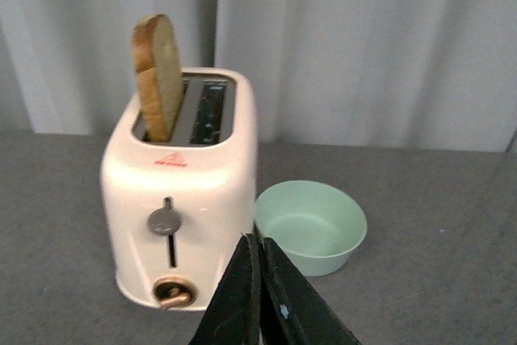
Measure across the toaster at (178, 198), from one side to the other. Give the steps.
Actual span: about 17.6 cm
Edges: (178, 115), (178, 308)
Apparent span = 308 - 115 = 193 px
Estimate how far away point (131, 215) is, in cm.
30.9
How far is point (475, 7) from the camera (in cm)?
50.9
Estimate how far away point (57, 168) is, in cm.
59.0
